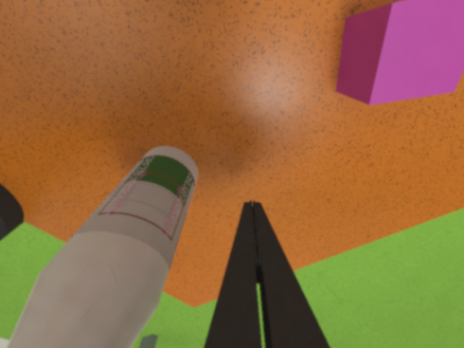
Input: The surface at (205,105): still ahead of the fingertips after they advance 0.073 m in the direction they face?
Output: No.
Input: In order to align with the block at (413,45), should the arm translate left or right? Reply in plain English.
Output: For the block at (413,45), it's right.
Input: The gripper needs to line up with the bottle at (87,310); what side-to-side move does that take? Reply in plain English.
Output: 0.053 m left, more or less.
